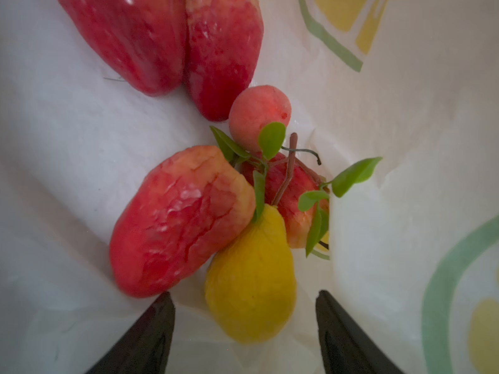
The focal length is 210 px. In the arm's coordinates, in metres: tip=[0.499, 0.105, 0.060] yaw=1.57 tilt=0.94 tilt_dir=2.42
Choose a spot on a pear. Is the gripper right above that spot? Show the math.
Pear: at (250, 280)
Spot straight below the gripper: (226, 296)
Error right in the picture ≈ 0.008 m
Error up in the picture ≈ 0.008 m
Picture right, in the arm's axes = (cos(yaw), sin(yaw)) = (cos(1.57), sin(1.57)) = (0.001, 1.000)
Picture up, in the arm's axes = (-sin(yaw), cos(yaw)) = (-1.000, 0.001)
Move = error right × picture right + error up × picture up = 0.008 × (0.001, 1.000) + 0.008 × (-1.000, 0.001) = (-0.008, 0.008) m
New position = tip + move = (0.499, 0.105) + (-0.008, 0.008) = (0.491, 0.113) m
Distance to move = √((-0.008)² + 0.008²) = 0.011 m
Lined up (within 0.02 m)? 0.011 < 0.02, so yes
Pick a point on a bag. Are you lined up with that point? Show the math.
Bag: at (35, 156)
Spot straight below the gripper: (226, 296)
Error right in the picture ≈ -0.075 m
Error up in the picture ≈ 0.060 m
Picture right, in the arm's axes = (cos(yaw), sin(yaw)) = (cos(1.57), sin(1.57)) = (0.001, 1.000)
Picture up, in the arm's axes = (-sin(yaw), cos(yaw)) = (-1.000, 0.001)
Move = error right × picture right + error up × picture up = -0.075 × (0.001, 1.000) + 0.060 × (-1.000, 0.001) = (-0.060, -0.075) m
New position = tip + move = (0.499, 0.105) + (-0.060, -0.075) = (0.439, 0.030) m
Distance to move = √((-0.060)² + (-0.075)²) = 0.096 m
Lined up (within 0.02 m)? 0.096 ≥ 0.02, so no
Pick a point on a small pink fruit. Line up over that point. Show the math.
Small pink fruit: at (258, 113)
Spot straight below the gripper: (226, 296)
Error right in the picture ≈ 0.013 m
Error up in the picture ≈ 0.091 m
Picture right, in the arm's axes = (cos(yaw), sin(yaw)) = (cos(1.57), sin(1.57)) = (0.001, 1.000)
Picture up, in the arm's axes = (-sin(yaw), cos(yaw)) = (-1.000, 0.001)
Move = error right × picture right + error up × picture up = 0.013 × (0.001, 1.000) + 0.091 × (-1.000, 0.001) = (-0.091, 0.013) m
New position = tip + move = (0.499, 0.105) + (-0.091, 0.013) = (0.408, 0.118) m
Distance to move = √((-0.091)² + 0.013²) = 0.092 m
Lined up before moving (within 0.02 m)? 0.092 ≥ 0.02, so no
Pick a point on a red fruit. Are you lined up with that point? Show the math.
Red fruit: at (178, 224)
Spot straight below the gripper: (226, 296)
Error right in the picture ≈ -0.028 m
Error up in the picture ≈ 0.033 m
Picture right, in the arm's axes = (cos(yaw), sin(yaw)) = (cos(1.57), sin(1.57)) = (0.001, 1.000)
Picture up, in the arm's axes = (-sin(yaw), cos(yaw)) = (-1.000, 0.001)
Move = error right × picture right + error up × picture up = -0.028 × (0.001, 1.000) + 0.033 × (-1.000, 0.001) = (-0.033, -0.028) m
New position = tip + move = (0.499, 0.105) + (-0.033, -0.028) = (0.466, 0.077) m
Distance to move = √((-0.033)² + (-0.028)²) = 0.043 m
Lined up (within 0.02 m)? 0.043 ≥ 0.02, so no
